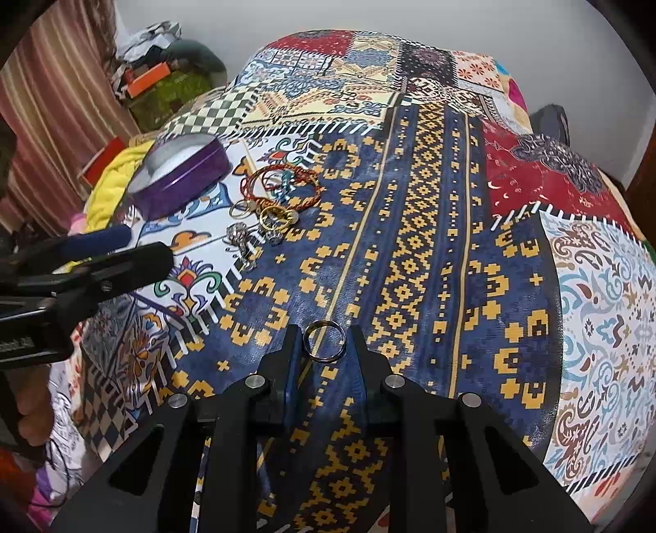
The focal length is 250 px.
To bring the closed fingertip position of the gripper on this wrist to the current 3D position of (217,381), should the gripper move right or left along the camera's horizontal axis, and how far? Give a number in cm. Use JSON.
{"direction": "left", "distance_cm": 5.2}

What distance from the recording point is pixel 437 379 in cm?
10.1

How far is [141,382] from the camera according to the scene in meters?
0.10

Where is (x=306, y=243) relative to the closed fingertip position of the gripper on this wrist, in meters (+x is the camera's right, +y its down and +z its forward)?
(-0.009, -0.054, 0.029)

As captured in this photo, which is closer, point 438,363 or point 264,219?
point 438,363

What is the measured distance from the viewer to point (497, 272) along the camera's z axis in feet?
0.34

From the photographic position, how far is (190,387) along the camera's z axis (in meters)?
0.10

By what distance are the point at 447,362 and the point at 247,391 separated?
0.292 feet

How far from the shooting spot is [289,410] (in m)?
0.07

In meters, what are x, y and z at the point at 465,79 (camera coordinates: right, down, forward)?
(0.352, -0.461, 0.398)

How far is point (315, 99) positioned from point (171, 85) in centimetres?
152.6

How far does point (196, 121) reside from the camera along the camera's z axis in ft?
0.89

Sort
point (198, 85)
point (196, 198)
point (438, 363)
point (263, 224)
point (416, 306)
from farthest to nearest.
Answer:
1. point (198, 85)
2. point (196, 198)
3. point (263, 224)
4. point (416, 306)
5. point (438, 363)

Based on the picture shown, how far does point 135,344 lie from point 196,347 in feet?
0.18

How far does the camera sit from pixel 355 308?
132 millimetres

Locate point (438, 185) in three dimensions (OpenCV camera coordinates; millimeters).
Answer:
(93, -67, 175)

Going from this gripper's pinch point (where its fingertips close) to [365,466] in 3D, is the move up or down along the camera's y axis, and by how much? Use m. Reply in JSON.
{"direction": "down", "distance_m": 0.043}

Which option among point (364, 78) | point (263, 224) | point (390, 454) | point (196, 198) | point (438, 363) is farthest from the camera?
point (364, 78)

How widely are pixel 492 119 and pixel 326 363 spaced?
0.51m

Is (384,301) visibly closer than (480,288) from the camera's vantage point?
No

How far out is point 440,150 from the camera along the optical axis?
0.592 feet

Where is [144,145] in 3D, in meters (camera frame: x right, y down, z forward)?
(-0.404, -0.290, 0.430)

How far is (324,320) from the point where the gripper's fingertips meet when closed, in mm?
11

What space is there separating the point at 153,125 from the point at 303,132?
1718 millimetres

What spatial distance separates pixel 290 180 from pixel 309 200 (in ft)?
0.10

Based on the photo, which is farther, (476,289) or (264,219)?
(264,219)

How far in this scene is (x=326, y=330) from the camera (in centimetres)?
12.7
